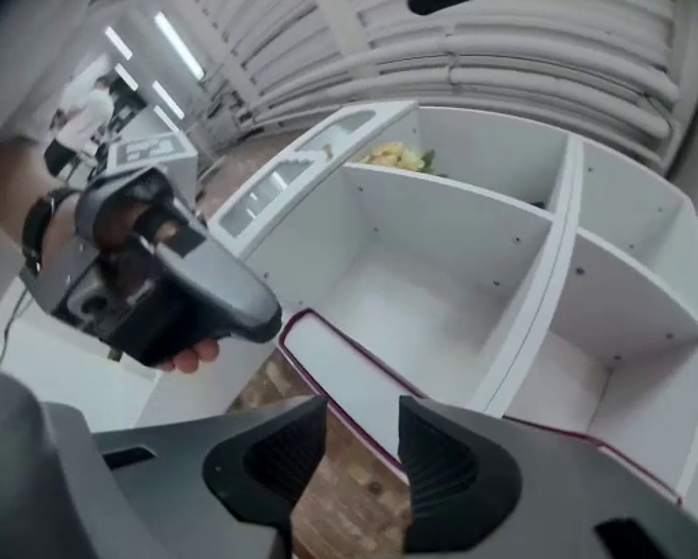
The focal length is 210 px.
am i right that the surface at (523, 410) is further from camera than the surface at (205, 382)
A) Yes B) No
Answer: B
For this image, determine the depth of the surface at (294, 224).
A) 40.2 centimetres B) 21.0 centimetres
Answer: A
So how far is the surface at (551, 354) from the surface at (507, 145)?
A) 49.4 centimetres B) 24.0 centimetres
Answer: A
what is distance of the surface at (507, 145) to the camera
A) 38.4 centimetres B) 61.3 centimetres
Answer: A
